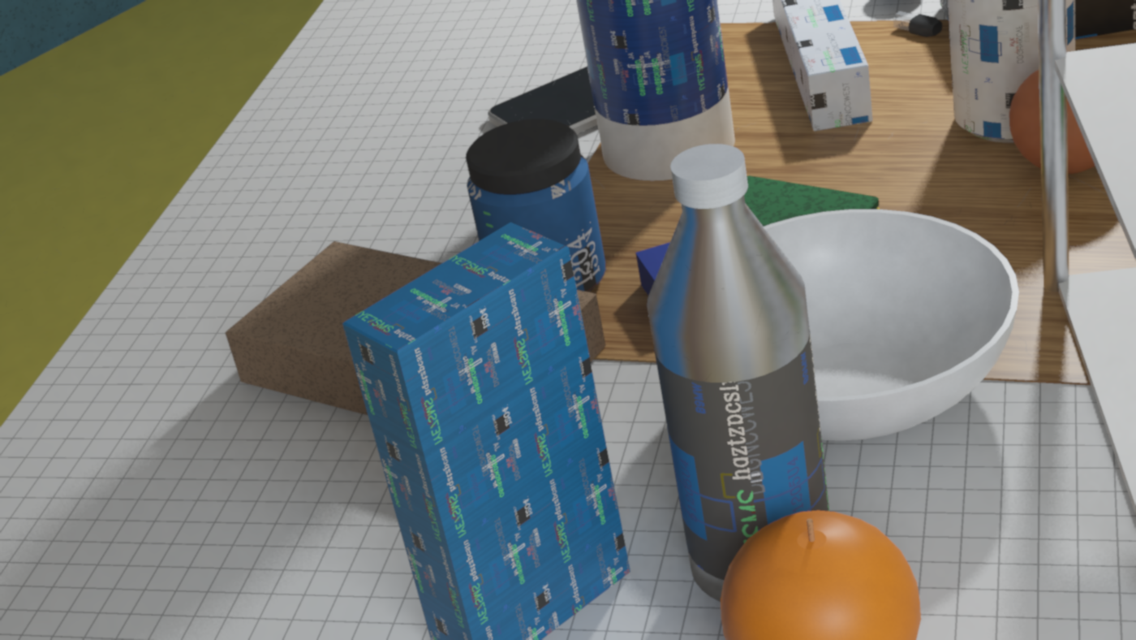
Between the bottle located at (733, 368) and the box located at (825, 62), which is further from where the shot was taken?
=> Looks like the box.
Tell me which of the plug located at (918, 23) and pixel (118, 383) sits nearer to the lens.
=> Pixel (118, 383) is closer.
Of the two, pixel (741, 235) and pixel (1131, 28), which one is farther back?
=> That would be pixel (1131, 28).
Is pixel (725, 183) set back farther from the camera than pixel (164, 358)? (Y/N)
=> N
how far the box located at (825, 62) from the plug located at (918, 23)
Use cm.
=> 13.0 cm or so.
